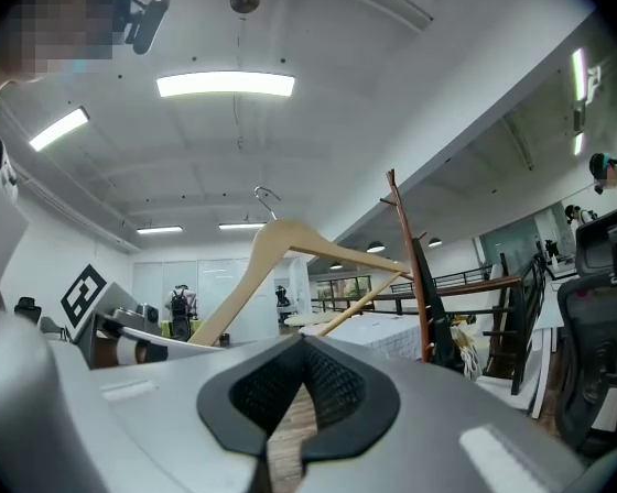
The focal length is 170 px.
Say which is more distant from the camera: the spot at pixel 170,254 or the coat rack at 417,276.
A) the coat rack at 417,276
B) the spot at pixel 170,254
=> B
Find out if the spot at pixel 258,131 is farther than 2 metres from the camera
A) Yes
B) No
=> A
